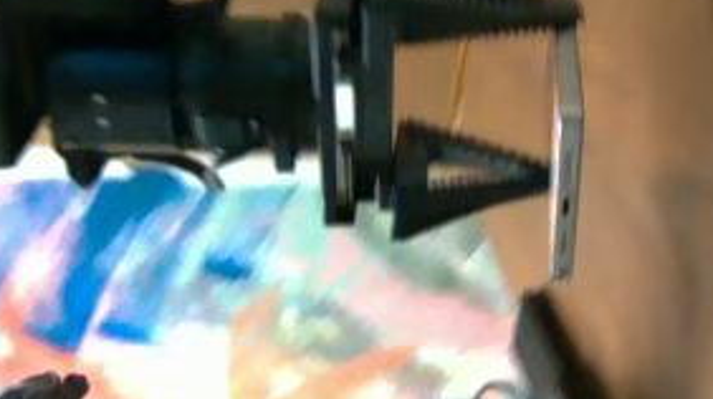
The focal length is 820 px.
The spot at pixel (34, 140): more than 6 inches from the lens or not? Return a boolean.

true

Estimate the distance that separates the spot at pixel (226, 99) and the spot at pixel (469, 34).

3.7 inches

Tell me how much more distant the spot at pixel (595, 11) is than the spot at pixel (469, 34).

10.7 inches

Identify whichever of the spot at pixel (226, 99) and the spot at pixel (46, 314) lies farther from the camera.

the spot at pixel (46, 314)

